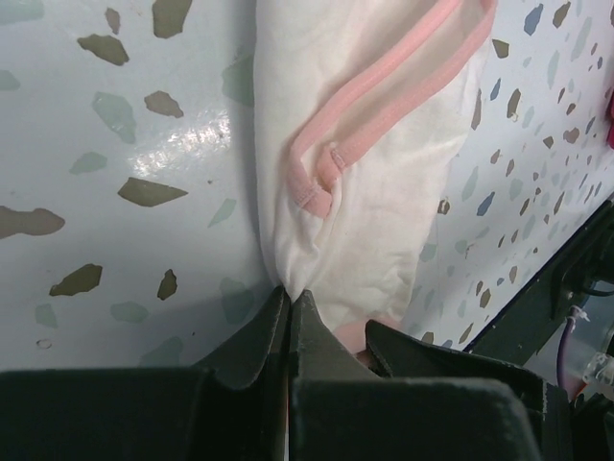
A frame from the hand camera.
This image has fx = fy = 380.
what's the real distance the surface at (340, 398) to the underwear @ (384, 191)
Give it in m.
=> The surface at (340, 398) and the underwear @ (384, 191) sit about 0.125m from each other.
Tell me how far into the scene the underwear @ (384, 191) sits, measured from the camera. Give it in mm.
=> From the viewpoint of this photo, the underwear @ (384, 191) is 150mm away.
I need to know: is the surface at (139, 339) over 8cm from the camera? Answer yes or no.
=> yes
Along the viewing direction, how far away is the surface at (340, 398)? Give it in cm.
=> The surface at (340, 398) is at a depth of 3.2cm.
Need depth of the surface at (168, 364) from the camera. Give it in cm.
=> Measured from the camera, the surface at (168, 364) is 13.0cm away.
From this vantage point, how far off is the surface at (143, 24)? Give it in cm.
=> The z-distance from the camera to the surface at (143, 24) is 9.1cm.
